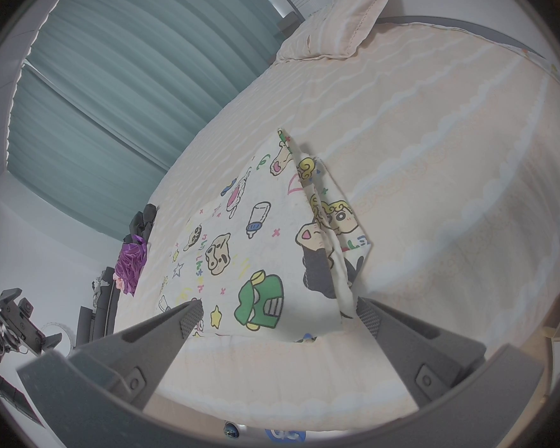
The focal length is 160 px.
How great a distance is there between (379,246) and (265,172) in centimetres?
13.0

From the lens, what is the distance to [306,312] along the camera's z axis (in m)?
0.090

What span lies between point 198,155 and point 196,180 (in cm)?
24.9

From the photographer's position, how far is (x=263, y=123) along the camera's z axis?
34.4 centimetres

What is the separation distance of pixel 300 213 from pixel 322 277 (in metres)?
0.049

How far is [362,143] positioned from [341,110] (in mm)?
87

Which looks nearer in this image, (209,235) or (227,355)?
(227,355)

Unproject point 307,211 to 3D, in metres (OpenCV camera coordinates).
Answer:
(0.020, -0.009, 0.120)

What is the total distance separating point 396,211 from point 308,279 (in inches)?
3.47

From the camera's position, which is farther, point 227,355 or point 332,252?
point 227,355

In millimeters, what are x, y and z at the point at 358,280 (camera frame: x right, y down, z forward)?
(57, 41, 109)

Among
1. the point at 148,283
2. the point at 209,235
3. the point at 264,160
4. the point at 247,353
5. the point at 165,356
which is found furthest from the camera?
the point at 148,283

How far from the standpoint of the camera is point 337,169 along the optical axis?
16.7 cm

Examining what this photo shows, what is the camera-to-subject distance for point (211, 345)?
0.528 ft

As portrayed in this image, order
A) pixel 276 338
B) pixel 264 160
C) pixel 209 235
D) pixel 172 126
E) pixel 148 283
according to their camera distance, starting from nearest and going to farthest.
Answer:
pixel 276 338, pixel 264 160, pixel 209 235, pixel 148 283, pixel 172 126

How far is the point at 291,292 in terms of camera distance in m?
0.101

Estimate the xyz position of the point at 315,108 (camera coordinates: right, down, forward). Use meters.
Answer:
(0.062, -0.196, 0.242)

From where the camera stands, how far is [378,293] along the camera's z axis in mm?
97

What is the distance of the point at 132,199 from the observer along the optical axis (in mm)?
1515

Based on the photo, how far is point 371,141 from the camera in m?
0.155

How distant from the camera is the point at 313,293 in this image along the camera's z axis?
9.3cm

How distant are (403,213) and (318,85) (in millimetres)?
336

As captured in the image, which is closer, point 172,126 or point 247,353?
point 247,353
